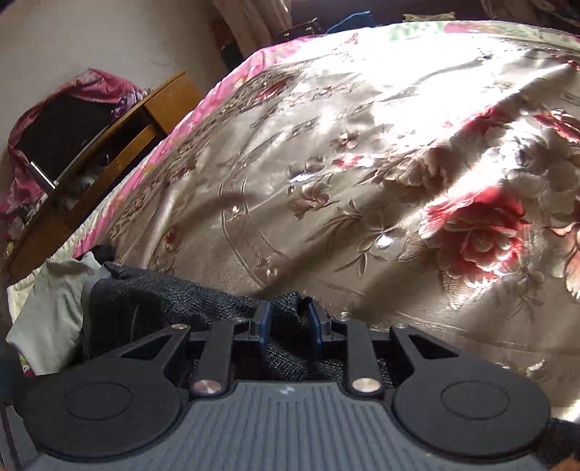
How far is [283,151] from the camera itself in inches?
13.57

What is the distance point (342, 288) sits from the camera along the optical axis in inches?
7.38

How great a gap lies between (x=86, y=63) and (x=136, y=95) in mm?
644

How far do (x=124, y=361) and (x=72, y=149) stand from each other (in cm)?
163.2

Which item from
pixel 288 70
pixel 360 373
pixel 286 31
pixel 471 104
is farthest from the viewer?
pixel 286 31

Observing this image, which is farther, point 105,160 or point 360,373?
point 105,160

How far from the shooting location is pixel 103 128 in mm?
1200

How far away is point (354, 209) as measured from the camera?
0.726 feet

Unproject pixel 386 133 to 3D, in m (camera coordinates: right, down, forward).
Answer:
(0.114, -0.123, 0.274)

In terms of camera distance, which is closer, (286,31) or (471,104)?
(471,104)

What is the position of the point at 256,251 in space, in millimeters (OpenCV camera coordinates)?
(-27, 8, 249)

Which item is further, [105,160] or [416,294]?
[105,160]

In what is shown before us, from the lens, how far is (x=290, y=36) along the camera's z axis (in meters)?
1.466

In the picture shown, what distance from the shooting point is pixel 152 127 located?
1150mm

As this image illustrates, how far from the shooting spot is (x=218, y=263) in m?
0.261

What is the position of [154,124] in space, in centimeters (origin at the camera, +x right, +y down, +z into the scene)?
(-65.8, -59.3, 115.8)

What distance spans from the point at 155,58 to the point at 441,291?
2220 mm

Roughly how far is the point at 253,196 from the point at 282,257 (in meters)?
0.104

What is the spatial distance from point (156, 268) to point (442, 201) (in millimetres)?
307

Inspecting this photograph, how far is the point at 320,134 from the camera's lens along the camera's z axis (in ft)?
1.101

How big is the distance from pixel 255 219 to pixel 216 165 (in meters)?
0.174

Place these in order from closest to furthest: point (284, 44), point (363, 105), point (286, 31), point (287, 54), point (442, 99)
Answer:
point (442, 99) → point (363, 105) → point (287, 54) → point (284, 44) → point (286, 31)

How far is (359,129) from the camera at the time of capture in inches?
12.02
